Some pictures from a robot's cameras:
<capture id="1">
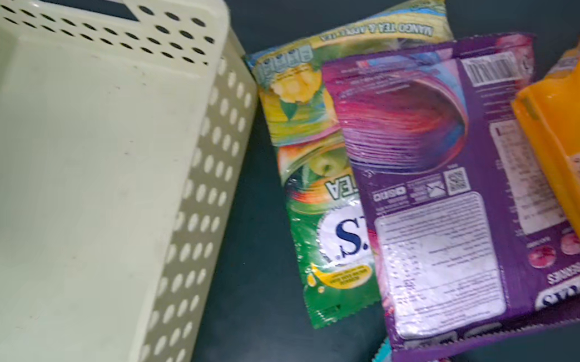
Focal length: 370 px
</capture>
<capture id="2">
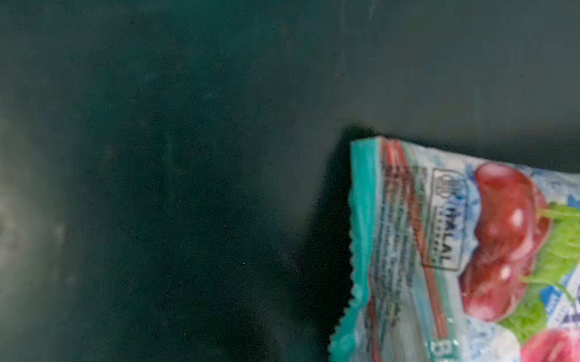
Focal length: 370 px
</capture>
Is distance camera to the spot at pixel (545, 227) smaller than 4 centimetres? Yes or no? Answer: no
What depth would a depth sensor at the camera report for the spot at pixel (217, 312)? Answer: approximately 8.9 centimetres
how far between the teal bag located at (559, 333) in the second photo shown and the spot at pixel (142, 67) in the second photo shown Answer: approximately 10.6 centimetres
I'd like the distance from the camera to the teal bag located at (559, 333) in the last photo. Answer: approximately 8.5 centimetres
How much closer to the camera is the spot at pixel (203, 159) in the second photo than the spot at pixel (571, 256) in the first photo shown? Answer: 12.2 centimetres
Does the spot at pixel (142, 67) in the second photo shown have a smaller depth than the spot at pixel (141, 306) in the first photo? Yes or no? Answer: yes
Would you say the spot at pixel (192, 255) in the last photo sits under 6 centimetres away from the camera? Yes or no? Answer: no
